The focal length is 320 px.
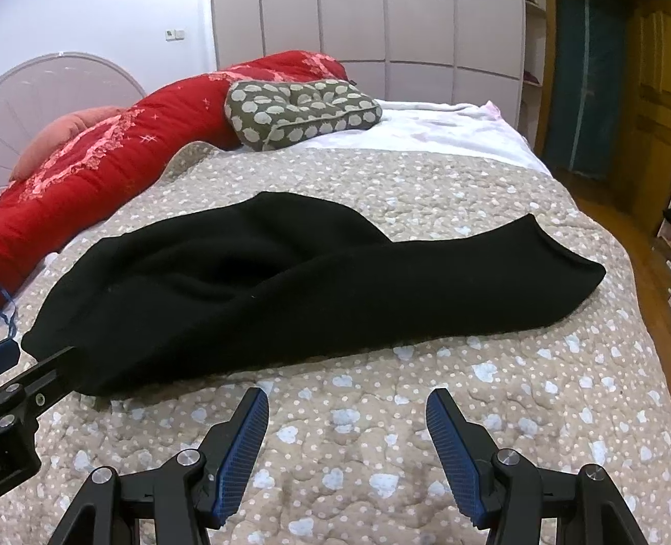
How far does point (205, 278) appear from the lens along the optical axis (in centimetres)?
26.4

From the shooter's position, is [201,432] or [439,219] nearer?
[201,432]

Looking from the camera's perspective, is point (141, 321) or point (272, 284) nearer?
point (272, 284)

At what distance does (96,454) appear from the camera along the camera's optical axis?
0.468ft

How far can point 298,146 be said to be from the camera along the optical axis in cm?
65.6

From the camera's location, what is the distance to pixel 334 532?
4.51 inches

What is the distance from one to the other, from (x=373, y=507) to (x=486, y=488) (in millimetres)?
93

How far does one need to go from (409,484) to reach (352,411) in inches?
2.22

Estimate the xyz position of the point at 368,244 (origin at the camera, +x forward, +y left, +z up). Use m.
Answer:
(0.220, -0.023, 0.020)

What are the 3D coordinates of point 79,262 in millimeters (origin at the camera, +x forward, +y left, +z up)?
(272, 291, 23)

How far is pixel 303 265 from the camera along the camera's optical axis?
7.68 inches

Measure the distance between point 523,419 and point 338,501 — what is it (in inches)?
4.69

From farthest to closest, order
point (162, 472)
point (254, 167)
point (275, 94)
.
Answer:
1. point (275, 94)
2. point (254, 167)
3. point (162, 472)

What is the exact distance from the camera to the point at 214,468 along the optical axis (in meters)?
0.067

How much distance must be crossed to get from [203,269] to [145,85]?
74.66 inches

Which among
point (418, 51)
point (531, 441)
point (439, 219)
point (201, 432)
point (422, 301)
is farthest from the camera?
point (418, 51)

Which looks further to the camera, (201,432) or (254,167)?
(254,167)

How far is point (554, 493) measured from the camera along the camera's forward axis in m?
0.053

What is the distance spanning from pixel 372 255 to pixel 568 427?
0.574 ft

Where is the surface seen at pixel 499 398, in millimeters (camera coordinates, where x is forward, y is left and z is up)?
(165, -102, -75)

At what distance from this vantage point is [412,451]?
0.487 ft

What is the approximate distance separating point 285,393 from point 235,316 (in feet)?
0.191

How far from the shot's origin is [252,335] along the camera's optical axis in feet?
0.600
